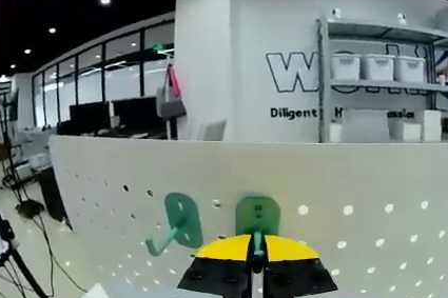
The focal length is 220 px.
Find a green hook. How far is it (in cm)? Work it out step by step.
Position in the image: (257, 214)
Opposite edges: (236, 224), (279, 226)
Span in the image = √((279 − 236)² + (226 − 224)²) = 43 px
Real span ≈ 2.5 cm
Depth = focal length × real span ÷ span in the image = 220 × 2.5 ÷ 43 = 12.8 cm
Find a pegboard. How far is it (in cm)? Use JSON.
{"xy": [424, 219], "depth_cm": 10.5}
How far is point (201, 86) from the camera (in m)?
2.38
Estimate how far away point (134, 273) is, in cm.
17.2
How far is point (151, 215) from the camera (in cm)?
14.5
